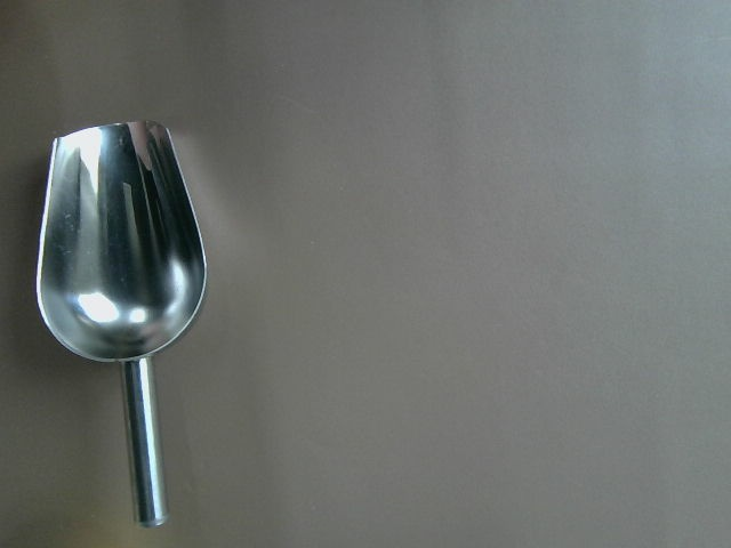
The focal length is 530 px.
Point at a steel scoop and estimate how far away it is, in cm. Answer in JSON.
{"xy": [121, 250], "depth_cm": 32.0}
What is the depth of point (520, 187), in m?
0.346
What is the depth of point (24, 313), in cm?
34.1
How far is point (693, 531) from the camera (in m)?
0.368
